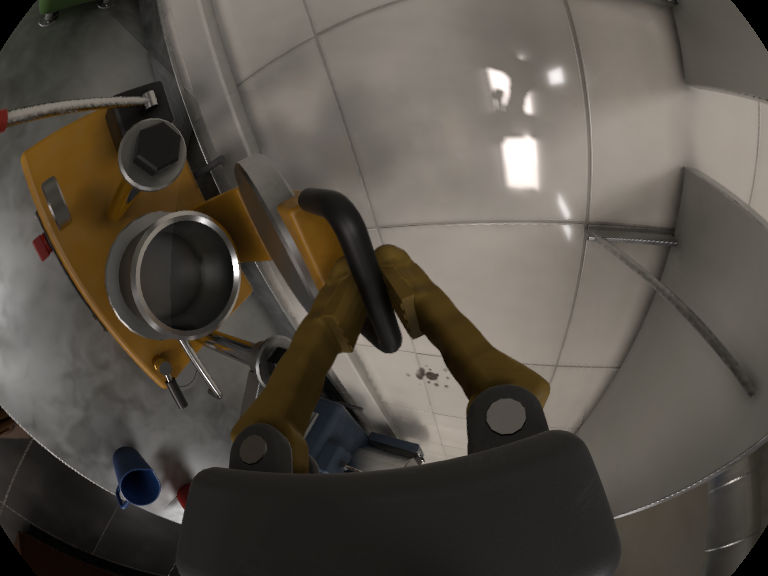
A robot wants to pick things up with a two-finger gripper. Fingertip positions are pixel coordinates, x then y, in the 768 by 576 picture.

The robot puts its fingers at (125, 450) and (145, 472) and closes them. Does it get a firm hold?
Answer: Yes

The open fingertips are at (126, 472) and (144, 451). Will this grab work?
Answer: No

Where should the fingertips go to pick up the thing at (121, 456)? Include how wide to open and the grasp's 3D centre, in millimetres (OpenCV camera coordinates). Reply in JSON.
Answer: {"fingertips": [[112, 469], [148, 458]], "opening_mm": 89, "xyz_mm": [-477, 332, 270]}

